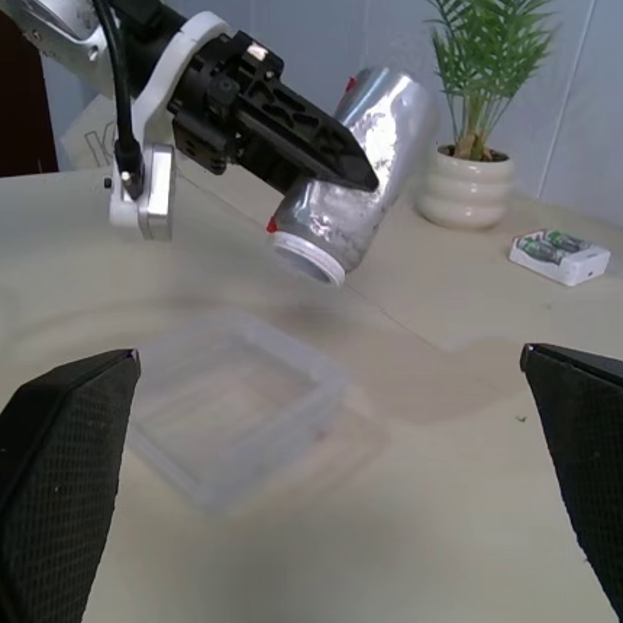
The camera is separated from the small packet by 22 inches.
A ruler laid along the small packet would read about 4 inches.
